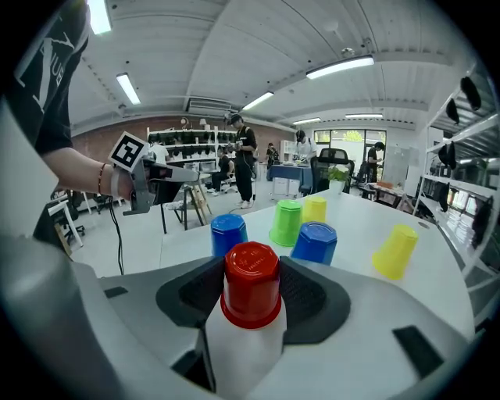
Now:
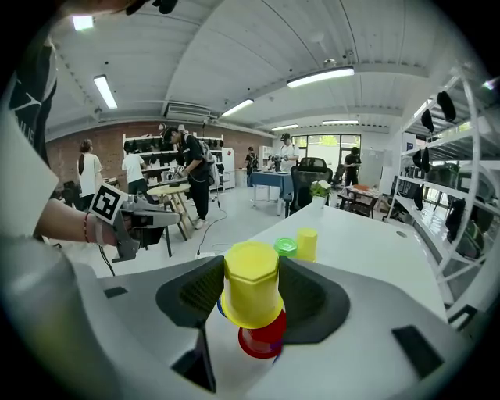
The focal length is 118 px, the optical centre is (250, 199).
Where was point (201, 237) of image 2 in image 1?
hidden
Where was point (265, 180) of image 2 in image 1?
[284, 172]
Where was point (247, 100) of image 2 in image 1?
[267, 93]
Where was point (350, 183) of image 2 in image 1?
[374, 181]
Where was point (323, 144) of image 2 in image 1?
[347, 139]
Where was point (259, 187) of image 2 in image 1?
[279, 180]
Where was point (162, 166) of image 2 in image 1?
[184, 158]
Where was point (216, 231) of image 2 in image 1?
hidden
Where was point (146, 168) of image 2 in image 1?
[169, 160]
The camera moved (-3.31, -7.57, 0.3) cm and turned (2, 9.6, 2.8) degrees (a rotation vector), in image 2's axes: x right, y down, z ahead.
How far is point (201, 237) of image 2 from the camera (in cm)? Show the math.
Same point in image 1: hidden, so can't triangulate
Estimated depth ≈ 156.3 cm
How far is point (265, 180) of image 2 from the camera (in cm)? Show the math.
Same point in image 1: (284, 172)
Lens distortion: small
Corrected for the turn = (284, 172) rotated by (-2, -9.6, -2.8) degrees = (262, 176)
Disparity in y = 176 − 180 = -4 px, too small to triangulate
Estimated depth ≈ 224.4 cm
